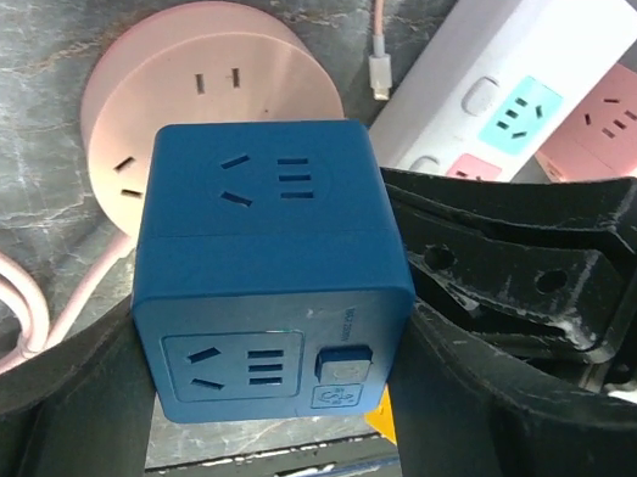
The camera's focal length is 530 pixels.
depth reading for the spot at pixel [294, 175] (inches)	5
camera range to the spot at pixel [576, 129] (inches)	11
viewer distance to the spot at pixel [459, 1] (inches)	9
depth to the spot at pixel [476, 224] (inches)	6
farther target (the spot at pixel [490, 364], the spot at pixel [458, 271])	spot at pixel [458, 271]
